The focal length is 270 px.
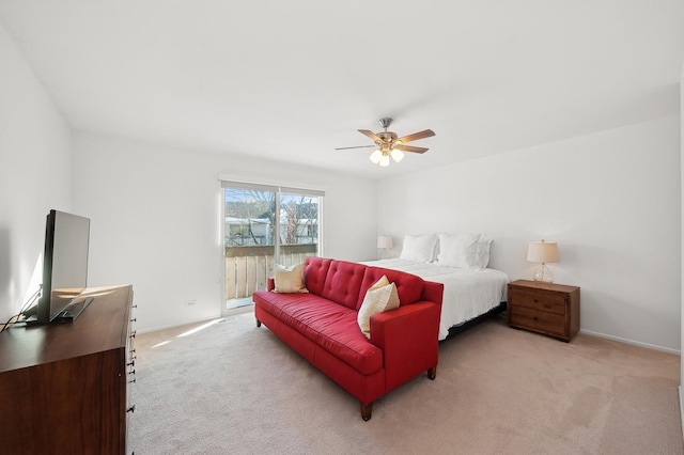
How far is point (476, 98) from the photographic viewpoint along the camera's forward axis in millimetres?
2279

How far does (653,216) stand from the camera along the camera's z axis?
2.78 m

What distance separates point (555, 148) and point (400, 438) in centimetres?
370

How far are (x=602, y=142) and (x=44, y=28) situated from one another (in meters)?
4.88

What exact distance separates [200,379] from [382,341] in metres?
1.63

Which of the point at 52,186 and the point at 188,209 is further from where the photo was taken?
the point at 188,209

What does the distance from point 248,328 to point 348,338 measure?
76.2 inches

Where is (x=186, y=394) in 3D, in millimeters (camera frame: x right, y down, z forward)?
(-1213, 1304, 2082)

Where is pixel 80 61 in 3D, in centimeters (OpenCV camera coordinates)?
(-173, -110, 177)

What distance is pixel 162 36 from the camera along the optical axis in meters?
1.55

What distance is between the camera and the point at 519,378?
2268 millimetres

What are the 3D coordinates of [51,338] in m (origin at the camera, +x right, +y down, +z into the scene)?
(-1.25, 0.48, 1.15)

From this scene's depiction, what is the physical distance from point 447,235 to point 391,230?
4.69 ft

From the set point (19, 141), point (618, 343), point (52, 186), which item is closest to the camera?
point (19, 141)

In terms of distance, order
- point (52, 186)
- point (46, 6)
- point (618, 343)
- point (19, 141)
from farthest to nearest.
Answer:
point (618, 343)
point (52, 186)
point (19, 141)
point (46, 6)

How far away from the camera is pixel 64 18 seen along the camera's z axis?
4.63 feet

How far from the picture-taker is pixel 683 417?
1.73 meters

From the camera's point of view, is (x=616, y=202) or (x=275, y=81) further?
(x=616, y=202)

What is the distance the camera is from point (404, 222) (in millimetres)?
5285

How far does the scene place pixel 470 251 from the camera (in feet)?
12.7

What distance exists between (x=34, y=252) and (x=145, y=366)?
1309 millimetres

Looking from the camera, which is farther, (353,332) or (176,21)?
(353,332)

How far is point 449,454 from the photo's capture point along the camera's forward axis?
4.98ft
